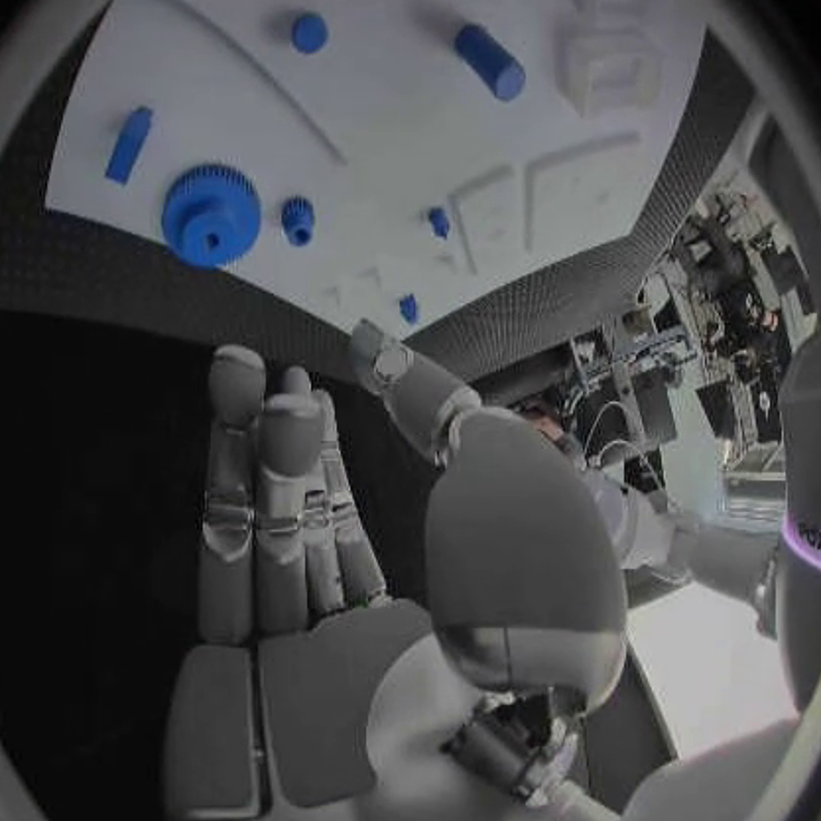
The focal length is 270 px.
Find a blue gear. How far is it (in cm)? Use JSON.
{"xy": [209, 213], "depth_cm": 9.8}
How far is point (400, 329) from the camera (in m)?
0.348
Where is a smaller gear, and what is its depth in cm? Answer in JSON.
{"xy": [298, 221], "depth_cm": 13.0}
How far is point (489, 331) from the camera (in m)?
0.439
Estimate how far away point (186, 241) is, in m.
0.104
